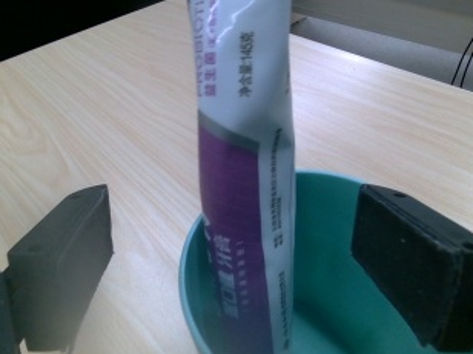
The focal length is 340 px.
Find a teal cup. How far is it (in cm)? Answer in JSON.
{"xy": [352, 333], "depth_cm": 16.3}
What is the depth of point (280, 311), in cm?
11.8
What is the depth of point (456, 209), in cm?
23.4
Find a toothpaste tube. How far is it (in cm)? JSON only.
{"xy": [240, 28], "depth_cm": 8.3}
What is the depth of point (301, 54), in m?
0.406
